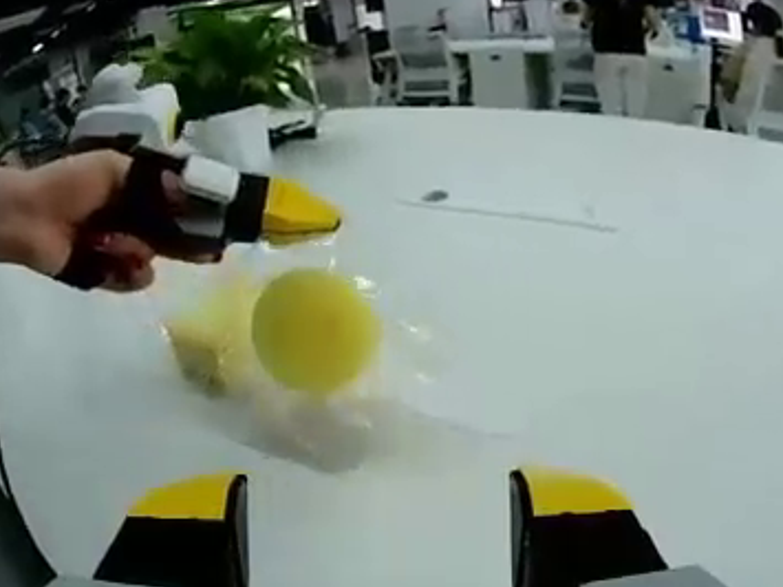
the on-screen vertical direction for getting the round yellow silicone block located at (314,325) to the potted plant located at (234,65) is up
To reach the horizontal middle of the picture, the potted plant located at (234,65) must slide right.
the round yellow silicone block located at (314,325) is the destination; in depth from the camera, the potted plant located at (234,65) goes closer
